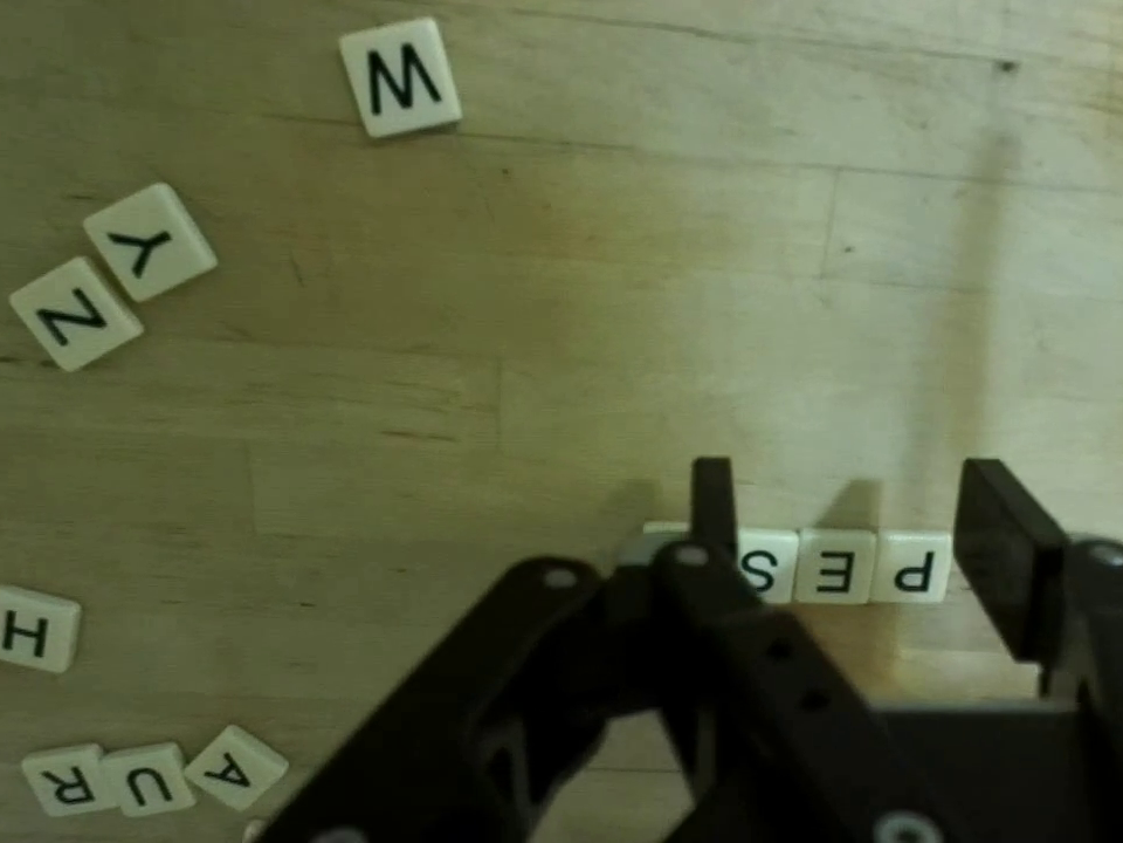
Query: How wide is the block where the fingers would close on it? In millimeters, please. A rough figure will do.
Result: Around 19 millimetres, I'd say.
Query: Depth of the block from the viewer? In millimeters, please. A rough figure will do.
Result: Roughly 220 millimetres from the viewpoint.
